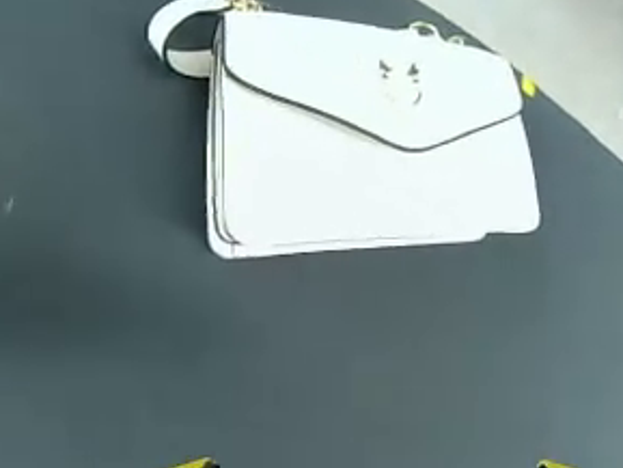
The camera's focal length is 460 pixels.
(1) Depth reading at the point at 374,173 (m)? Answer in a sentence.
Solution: The depth at the point at 374,173 is 0.23 metres.
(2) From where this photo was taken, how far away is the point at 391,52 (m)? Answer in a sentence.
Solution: The point at 391,52 lies at roughly 0.25 metres from the camera.
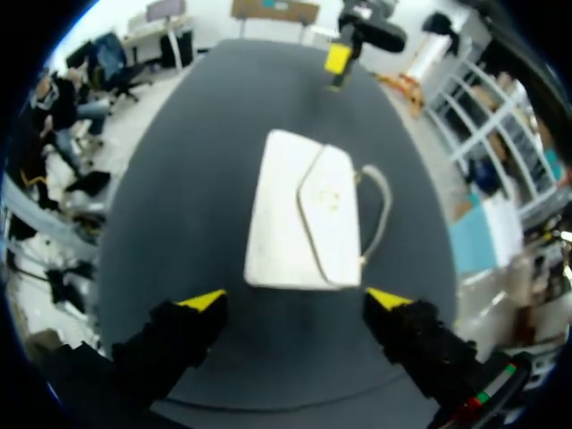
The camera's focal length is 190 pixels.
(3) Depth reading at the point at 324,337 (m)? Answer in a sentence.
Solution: The depth at the point at 324,337 is 0.22 metres.
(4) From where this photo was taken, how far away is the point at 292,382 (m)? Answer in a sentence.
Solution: The point at 292,382 lies at roughly 0.19 metres from the camera.
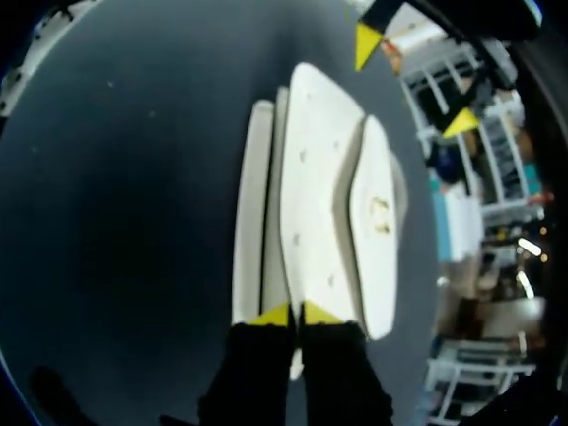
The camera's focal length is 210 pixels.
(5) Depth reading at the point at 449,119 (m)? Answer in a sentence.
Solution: The depth at the point at 449,119 is 0.12 metres.
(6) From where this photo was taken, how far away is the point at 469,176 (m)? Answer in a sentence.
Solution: The point at 469,176 lies at roughly 1.75 metres from the camera.
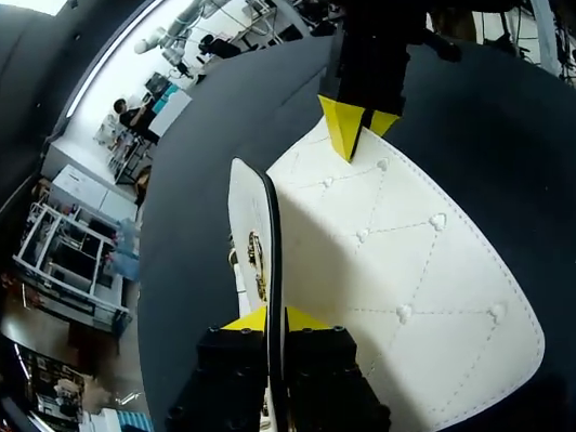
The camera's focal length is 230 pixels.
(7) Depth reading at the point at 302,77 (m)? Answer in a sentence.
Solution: The depth at the point at 302,77 is 0.37 metres.
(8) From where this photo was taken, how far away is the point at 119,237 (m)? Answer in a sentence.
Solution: The point at 119,237 lies at roughly 2.85 metres from the camera.
